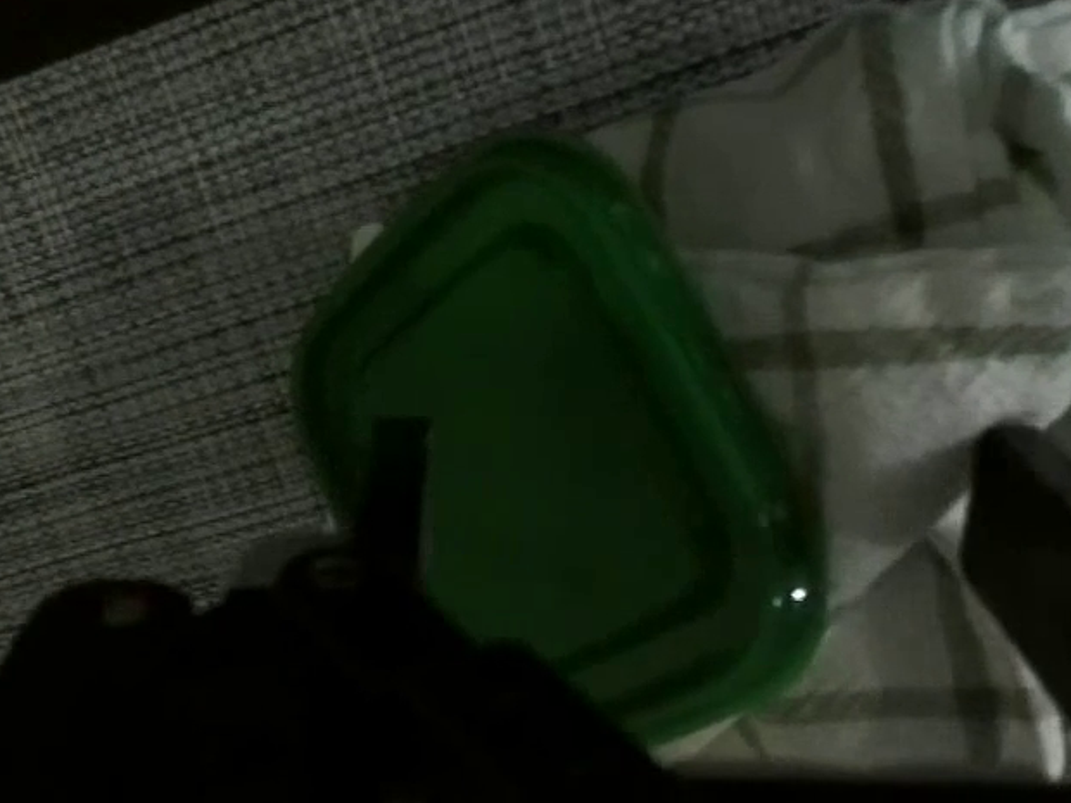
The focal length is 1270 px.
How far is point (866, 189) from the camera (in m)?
0.172
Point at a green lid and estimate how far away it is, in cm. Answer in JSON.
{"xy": [512, 323], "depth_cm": 18.2}
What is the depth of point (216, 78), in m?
0.227
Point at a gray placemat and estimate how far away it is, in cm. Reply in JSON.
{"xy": [35, 448], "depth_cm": 25.5}
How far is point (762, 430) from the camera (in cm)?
16.0
